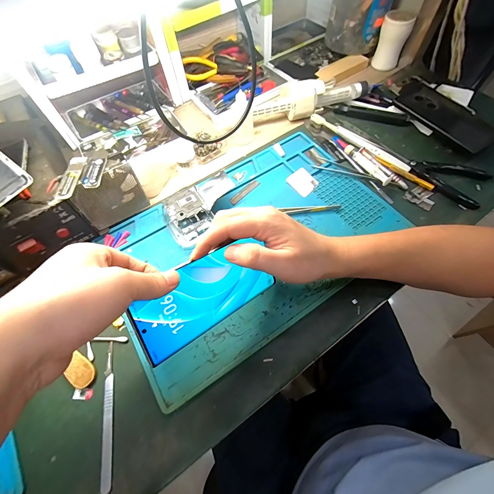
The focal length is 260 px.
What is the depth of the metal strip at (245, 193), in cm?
39.1
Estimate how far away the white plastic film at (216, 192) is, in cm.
36.1
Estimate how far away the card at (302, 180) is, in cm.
39.2
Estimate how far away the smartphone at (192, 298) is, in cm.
25.1
